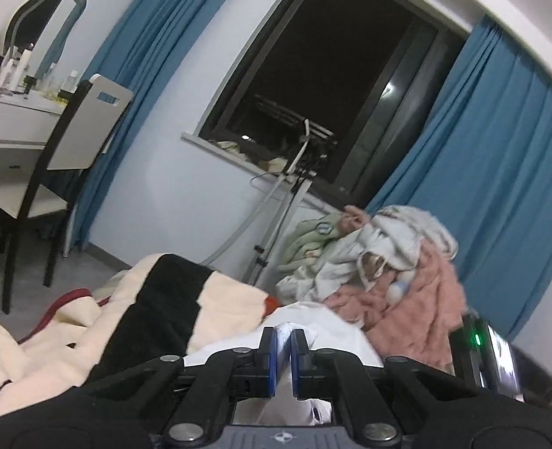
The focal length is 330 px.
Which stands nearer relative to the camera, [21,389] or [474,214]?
[21,389]

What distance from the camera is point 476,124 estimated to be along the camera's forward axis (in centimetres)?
157.0

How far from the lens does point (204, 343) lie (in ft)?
1.297

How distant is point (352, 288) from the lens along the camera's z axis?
1266 millimetres

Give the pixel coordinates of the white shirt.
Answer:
(338,334)

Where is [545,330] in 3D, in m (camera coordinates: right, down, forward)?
(1.776, 0.643, 1.536)

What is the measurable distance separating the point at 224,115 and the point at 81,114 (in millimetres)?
966

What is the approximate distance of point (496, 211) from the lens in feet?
5.434

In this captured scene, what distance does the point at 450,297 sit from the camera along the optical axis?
119.7cm

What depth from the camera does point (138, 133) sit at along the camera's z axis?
1665 millimetres

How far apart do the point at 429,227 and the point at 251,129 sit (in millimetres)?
1078

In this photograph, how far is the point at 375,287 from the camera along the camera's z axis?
1249mm

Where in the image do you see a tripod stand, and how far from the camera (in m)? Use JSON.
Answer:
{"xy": [281, 214], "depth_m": 1.447}

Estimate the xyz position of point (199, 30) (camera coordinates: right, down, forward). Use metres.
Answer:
(-0.420, -1.070, 1.546)

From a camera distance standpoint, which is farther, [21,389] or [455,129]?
[455,129]

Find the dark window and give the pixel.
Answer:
[334, 94]

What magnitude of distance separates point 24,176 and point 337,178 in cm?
163.7

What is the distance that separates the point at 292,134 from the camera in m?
1.810

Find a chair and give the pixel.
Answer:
(60, 170)

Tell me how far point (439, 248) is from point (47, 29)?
1.984 meters

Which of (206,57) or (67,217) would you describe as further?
(206,57)
